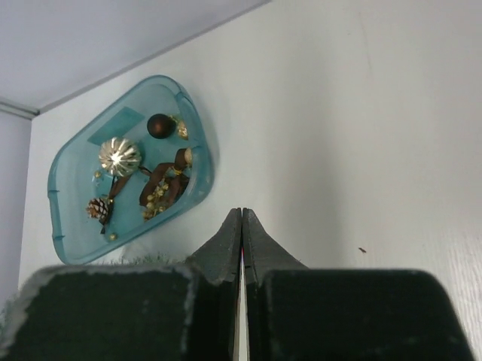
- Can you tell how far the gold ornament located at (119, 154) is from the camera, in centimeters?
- 53.5 cm.
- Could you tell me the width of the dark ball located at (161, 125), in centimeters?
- 4.8 cm.
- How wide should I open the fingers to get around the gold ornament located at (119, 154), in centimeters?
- 7.3 cm.
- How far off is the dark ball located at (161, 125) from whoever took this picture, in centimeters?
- 53.0 cm.
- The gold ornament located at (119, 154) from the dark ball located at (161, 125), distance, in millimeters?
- 94 mm.
